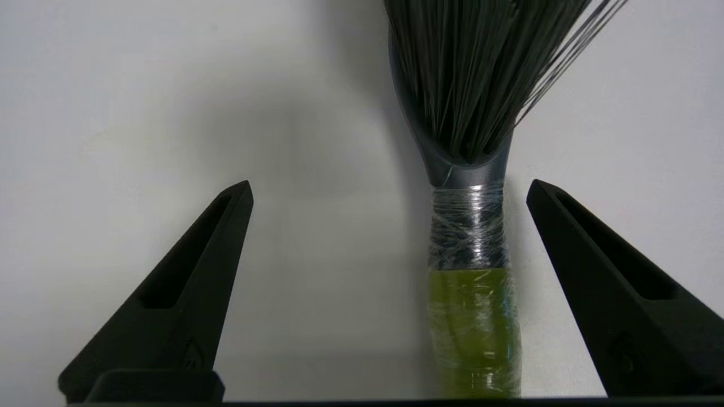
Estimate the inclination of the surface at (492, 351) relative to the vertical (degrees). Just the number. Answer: 82
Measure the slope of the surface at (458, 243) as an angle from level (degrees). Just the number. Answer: 20
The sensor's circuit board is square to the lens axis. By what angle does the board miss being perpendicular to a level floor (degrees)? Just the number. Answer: 78
